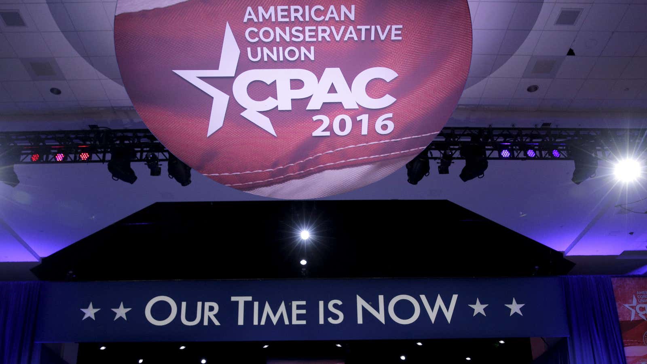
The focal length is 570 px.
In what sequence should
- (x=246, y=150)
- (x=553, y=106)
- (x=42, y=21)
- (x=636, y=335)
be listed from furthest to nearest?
(x=636, y=335) > (x=553, y=106) > (x=42, y=21) > (x=246, y=150)

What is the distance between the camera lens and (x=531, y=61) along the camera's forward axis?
224 inches

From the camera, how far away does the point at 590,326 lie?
7.48 metres

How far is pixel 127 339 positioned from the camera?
6.96 metres

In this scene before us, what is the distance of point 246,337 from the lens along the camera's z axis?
23.1 feet

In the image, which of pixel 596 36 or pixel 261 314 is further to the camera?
pixel 261 314

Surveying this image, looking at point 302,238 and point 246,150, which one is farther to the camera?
point 302,238

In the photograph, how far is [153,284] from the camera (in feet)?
23.8

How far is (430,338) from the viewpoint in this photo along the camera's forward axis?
23.0 feet

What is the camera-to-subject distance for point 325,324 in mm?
7098

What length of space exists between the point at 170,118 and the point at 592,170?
5.89m

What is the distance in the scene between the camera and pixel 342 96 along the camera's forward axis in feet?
5.80

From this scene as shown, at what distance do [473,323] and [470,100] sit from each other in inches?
110

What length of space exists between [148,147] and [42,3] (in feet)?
6.75

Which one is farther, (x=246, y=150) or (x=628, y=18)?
(x=628, y=18)

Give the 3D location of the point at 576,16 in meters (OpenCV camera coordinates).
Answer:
(2.28, -1.49, 5.11)

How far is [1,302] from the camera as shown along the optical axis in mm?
7555

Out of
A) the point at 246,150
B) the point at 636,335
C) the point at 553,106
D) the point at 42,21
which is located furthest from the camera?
the point at 636,335

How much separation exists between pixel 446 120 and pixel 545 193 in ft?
21.1

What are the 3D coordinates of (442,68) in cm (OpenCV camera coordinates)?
(37, -35, 175)

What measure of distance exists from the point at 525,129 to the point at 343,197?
2702 millimetres

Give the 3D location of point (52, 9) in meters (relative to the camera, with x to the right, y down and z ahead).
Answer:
(-2.36, -1.51, 4.93)

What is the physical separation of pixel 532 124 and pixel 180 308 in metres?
4.89
